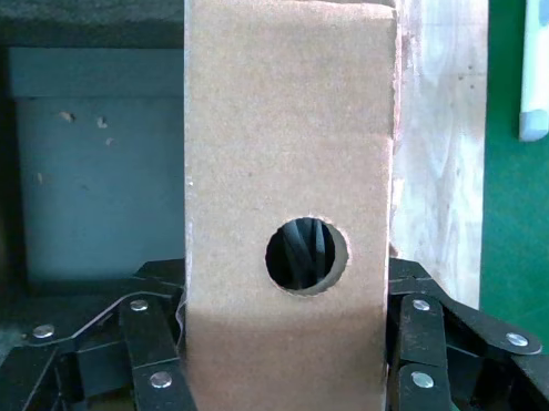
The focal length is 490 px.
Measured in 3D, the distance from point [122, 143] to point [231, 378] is 35 centimetres.
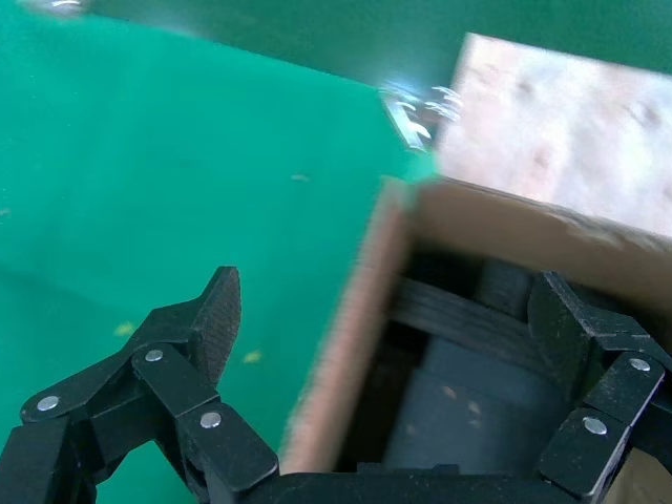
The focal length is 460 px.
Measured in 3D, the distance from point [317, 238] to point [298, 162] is 8 centimetres.
